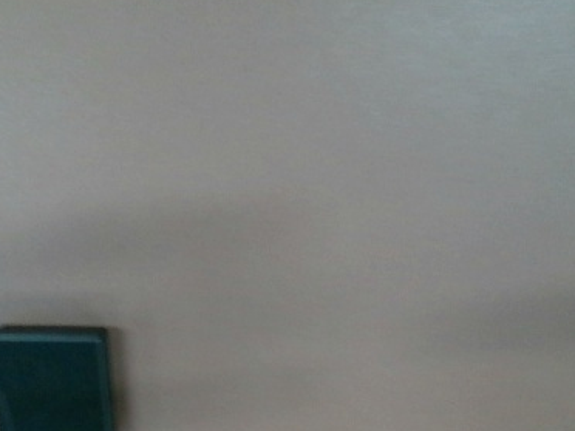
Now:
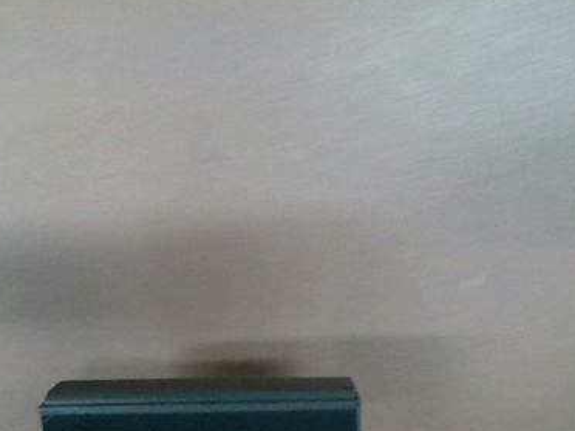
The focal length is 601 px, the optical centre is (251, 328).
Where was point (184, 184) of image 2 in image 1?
[458, 193]
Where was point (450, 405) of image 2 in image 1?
out of view
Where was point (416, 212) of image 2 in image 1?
out of view
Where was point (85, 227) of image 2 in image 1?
[402, 216]
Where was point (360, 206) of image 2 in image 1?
[551, 203]
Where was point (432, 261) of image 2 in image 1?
out of view
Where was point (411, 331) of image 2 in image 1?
[574, 269]
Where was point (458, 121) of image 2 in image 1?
out of view
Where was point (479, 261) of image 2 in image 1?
out of view
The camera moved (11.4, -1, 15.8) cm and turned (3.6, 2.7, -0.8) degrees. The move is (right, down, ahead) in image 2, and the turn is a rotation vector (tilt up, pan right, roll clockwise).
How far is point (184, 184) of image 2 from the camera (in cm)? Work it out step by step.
Same point in image 1: (458, 193)
Lens distortion: small
Corrected for the turn = (458, 193) rotated by (-3.6, -2.7, 0.8) degrees = (426, 236)
Shift in x = 426 - 184 = 242 px
Pixels from centre = 426 - 251 = 175 px
Depth = (focal length · move right - pixels from centre · move ahead) / shift = (601 · 11.4 - 175 · 15.8) / 242 = (6851.4 - 2765) / 242 = 4086.4 / 242 = 16.9 cm
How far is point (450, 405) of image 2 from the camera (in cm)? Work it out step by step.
Same point in image 1: out of view, so can't triangulate
Depth ≈ 17.9 cm
